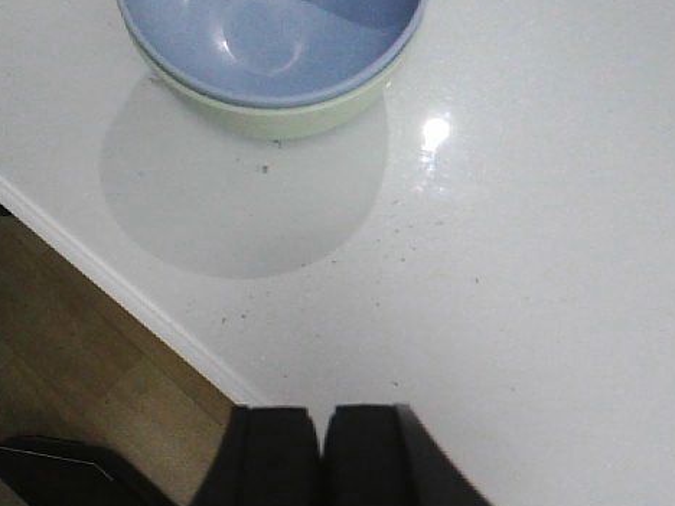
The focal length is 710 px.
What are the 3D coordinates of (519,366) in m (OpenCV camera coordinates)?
(0.079, 0.050, 0.313)

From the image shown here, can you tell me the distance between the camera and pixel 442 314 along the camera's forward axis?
320 mm

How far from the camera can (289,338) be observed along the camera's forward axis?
0.314 metres

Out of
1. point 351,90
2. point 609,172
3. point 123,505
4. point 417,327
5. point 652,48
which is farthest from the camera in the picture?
point 123,505

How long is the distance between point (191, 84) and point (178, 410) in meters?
0.799

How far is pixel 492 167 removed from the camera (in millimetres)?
349

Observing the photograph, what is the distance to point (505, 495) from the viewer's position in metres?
0.292

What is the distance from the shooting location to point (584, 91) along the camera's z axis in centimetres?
36.7

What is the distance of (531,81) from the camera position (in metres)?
0.369

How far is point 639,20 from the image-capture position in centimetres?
38.6

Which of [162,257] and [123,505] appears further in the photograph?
[123,505]

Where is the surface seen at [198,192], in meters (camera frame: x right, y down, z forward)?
(-0.067, -0.029, 0.339)

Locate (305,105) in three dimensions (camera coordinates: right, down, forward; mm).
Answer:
(-13, -59, 288)

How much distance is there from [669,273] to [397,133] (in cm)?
14.1

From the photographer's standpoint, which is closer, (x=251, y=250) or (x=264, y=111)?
(x=264, y=111)

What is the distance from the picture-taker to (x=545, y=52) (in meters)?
0.376

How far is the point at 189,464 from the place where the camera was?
98.2 cm

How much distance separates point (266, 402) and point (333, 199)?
0.333 ft

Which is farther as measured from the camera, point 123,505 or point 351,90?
point 123,505

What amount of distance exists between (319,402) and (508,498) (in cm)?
8.6

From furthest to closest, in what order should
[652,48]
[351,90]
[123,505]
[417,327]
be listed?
1. [123,505]
2. [652,48]
3. [417,327]
4. [351,90]

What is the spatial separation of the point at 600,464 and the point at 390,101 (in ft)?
0.636

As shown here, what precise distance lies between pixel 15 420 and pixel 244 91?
33.05 inches
